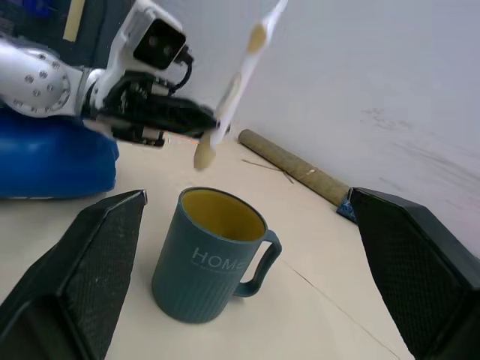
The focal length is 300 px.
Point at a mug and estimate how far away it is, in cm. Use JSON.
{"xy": [211, 264], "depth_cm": 21.7}
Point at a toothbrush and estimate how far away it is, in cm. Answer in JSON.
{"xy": [222, 114], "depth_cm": 24.2}
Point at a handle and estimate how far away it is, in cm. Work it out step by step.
Pixel: (247, 289)
Edge pixels: (244, 296), (277, 236)
Size in pixels = √((277 - 244)² + (296 - 236)²) = 68 px
True size ≈ 6.1 cm
Distance from the camera = focal length · true size / size in pixels = 300 · 6.1 / 68 = 26.9 cm
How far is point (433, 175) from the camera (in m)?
0.665
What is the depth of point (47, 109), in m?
0.281
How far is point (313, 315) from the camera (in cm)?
30.4
